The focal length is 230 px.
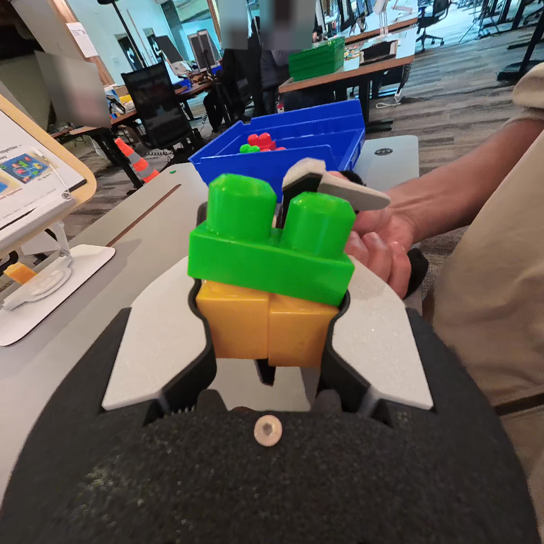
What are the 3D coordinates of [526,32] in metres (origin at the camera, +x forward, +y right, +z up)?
(3.381, 3.763, 3.544)

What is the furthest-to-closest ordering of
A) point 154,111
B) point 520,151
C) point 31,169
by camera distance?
point 154,111
point 31,169
point 520,151

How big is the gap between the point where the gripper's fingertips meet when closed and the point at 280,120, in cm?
50.1

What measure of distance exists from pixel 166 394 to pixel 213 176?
1.508ft

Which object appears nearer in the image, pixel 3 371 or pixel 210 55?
pixel 3 371

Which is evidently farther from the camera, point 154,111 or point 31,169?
point 154,111

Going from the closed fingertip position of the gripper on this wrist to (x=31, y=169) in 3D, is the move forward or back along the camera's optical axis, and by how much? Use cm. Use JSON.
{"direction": "forward", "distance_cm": 21.8}

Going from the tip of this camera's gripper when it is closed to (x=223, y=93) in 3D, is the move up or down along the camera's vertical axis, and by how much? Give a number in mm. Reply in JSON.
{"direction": "up", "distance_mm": 2430}

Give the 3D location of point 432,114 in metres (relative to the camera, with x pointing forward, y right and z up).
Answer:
(2.309, 1.626, 1.598)

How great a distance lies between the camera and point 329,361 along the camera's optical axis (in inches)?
2.82

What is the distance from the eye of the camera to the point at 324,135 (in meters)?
0.494

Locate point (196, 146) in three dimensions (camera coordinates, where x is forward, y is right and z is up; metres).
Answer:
(3.173, -1.054, 1.739)

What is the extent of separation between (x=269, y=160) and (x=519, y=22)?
6.656 m

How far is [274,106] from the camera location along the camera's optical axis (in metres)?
1.932

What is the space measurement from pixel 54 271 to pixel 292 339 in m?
0.574

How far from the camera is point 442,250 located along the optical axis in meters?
1.171

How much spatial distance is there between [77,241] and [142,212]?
16.7 centimetres

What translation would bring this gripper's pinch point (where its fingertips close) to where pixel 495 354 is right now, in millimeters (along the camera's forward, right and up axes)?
(54, 194, -81)

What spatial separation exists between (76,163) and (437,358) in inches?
22.21

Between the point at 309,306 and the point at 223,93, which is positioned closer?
the point at 309,306

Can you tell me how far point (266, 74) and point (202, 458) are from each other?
2415mm

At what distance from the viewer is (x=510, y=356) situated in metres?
0.187

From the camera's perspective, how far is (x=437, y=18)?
4022 millimetres

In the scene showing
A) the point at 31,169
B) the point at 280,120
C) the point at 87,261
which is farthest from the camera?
the point at 280,120

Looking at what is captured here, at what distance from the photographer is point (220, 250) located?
0.278 feet

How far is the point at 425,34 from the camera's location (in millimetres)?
4097

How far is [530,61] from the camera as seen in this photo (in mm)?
2425
